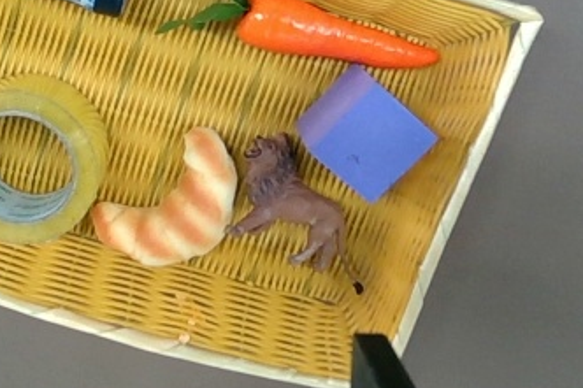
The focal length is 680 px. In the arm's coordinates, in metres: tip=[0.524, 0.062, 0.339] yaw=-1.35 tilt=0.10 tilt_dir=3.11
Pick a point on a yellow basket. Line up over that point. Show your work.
Yellow basket: at (239, 309)
Going straight down, the gripper lands at: (194, 84)
Gap right in the picture ≈ 0.032 m
Gap up in the picture ≈ -0.167 m
Picture right, in the arm's axes = (cos(yaw), sin(yaw)) = (cos(-1.35), sin(-1.35)) = (0.219, -0.976)
Picture up, in the arm's axes = (-sin(yaw), cos(yaw)) = (0.976, 0.219)
Move = gap right * picture right + gap up * picture up = 0.032 * (0.219, -0.976) + (-0.167) * (0.976, 0.219) = (-0.156, -0.068) m
Target = tip + move = (0.524, 0.062) + (-0.156, -0.068) = (0.368, -0.006) m
Distance to move = sqrt((-0.156)^2 + (-0.068)^2) = 0.170 m
Lined up before the move (within 0.02 m)? 0.170 >= 0.02, so no
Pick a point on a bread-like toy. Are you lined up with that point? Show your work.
Bread-like toy: at (176, 230)
Going straight down, the gripper lands at: (194, 84)
Gap right in the picture ≈ -0.013 m
Gap up in the picture ≈ -0.100 m
Picture right, in the arm's axes = (cos(yaw), sin(yaw)) = (cos(-1.35), sin(-1.35)) = (0.219, -0.976)
Picture up, in the arm's axes = (-sin(yaw), cos(yaw)) = (0.976, 0.219)
Move = gap right * picture right + gap up * picture up = -0.013 * (0.219, -0.976) + (-0.100) * (0.976, 0.219) = (-0.100, -0.009) m
Target = tip + move = (0.524, 0.062) + (-0.100, -0.009) = (0.424, 0.053) m
Distance to move = sqrt((-0.100)^2 + (-0.009)^2) = 0.100 m
Lined up (within 0.02 m)? 0.100 >= 0.02, so no
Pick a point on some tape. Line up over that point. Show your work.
Tape: at (16, 216)
Going straight down, the gripper lands at: (194, 84)
Gap right in the picture ≈ -0.125 m
Gap up in the picture ≈ -0.087 m
Picture right, in the arm's axes = (cos(yaw), sin(yaw)) = (cos(-1.35), sin(-1.35)) = (0.219, -0.976)
Picture up, in the arm's axes = (-sin(yaw), cos(yaw)) = (0.976, 0.219)
Move = gap right * picture right + gap up * picture up = -0.125 * (0.219, -0.976) + (-0.087) * (0.976, 0.219) = (-0.112, 0.103) m
Target = tip + move = (0.524, 0.062) + (-0.112, 0.103) = (0.412, 0.165) m
Distance to move = sqrt((-0.112)^2 + 0.103^2) = 0.152 m
Lined up before the move (within 0.02 m)? 0.152 >= 0.02, so no
